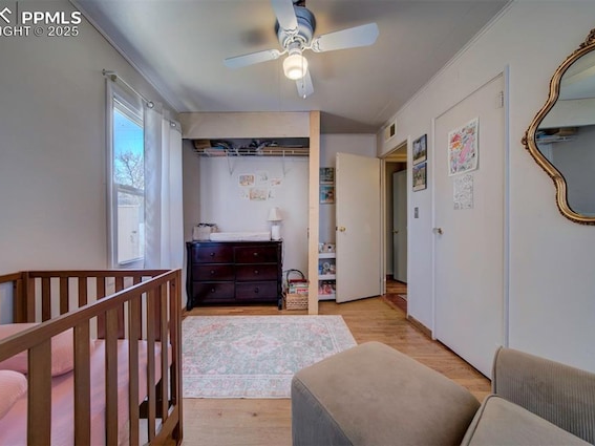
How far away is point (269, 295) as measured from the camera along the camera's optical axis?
2.90 m

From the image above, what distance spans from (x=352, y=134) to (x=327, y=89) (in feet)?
4.29

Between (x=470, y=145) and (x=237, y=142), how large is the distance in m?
2.56

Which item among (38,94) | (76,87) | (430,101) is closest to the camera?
(38,94)

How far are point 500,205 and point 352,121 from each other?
2.00 meters

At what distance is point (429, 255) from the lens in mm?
2282

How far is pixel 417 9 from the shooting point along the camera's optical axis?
1.43 metres

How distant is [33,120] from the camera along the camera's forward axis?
109cm

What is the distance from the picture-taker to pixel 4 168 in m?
0.98

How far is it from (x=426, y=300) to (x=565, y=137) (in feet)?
5.26

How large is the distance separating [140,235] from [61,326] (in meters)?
1.65

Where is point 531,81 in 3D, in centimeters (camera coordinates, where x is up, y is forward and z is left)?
(75, 133, -124)

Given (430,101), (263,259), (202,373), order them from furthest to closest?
(263,259) > (430,101) > (202,373)

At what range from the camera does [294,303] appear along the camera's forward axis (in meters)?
2.83

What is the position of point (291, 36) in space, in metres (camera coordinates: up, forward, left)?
(1.10, 1.40, 0.05)

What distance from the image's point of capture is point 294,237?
345 centimetres

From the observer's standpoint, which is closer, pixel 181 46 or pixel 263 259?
pixel 181 46

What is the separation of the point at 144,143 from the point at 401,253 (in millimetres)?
3923

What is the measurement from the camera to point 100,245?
1493 mm

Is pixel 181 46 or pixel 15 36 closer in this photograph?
pixel 15 36

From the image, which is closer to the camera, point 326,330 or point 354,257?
point 326,330

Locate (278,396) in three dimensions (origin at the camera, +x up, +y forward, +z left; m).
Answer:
(-1.06, 1.44, 0.12)

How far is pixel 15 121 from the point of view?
3.33 feet
